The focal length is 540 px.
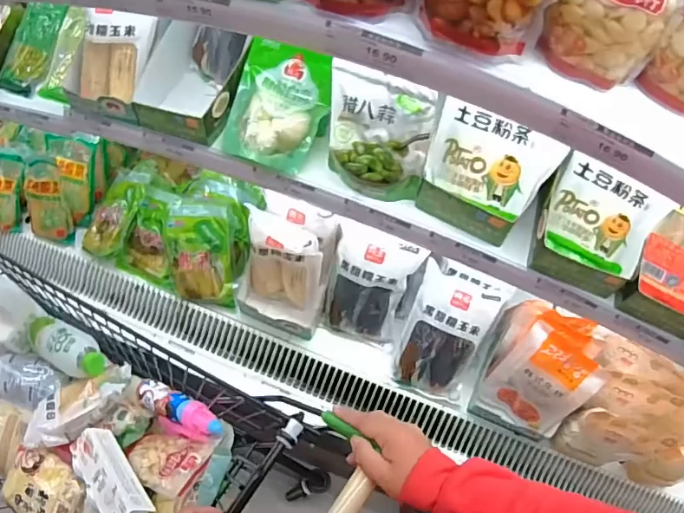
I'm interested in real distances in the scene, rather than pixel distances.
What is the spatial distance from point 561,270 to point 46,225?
1.02 m

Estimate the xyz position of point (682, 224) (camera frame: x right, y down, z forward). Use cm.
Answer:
(45.6, -6.4, 62.3)

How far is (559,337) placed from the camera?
0.83m

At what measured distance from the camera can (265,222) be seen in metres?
0.92

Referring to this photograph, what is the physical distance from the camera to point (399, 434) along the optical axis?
50.1 centimetres

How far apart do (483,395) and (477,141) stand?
49.9cm

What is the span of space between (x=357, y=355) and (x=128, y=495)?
49.9 cm

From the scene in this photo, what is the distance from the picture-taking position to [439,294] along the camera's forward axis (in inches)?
36.84

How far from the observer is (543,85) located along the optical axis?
471 mm

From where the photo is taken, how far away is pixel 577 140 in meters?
0.48

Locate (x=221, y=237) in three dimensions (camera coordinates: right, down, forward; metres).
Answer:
(-0.230, -0.042, 1.013)

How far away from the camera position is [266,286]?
1027 mm

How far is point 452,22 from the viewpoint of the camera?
1.486ft

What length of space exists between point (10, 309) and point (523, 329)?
37.26 inches

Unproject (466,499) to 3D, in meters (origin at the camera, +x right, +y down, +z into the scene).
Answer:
(0.111, 0.214, 0.433)

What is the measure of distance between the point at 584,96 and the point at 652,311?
1.205 ft

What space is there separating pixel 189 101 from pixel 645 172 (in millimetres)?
668

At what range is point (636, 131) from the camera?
457 mm
